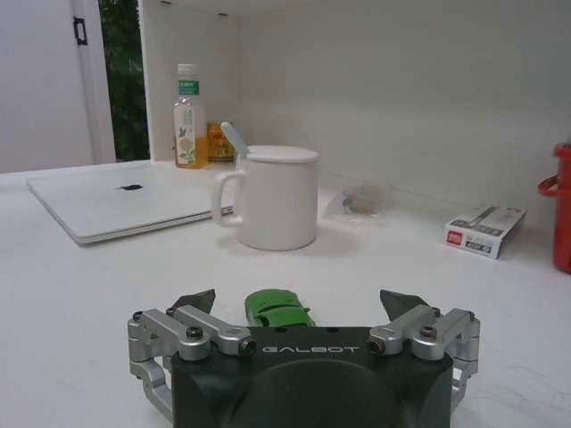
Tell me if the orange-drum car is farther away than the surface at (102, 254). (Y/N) The camera can't see the orange-drum car from here.
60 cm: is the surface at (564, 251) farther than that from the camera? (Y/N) N.
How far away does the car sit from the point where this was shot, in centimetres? 22.9 cm.
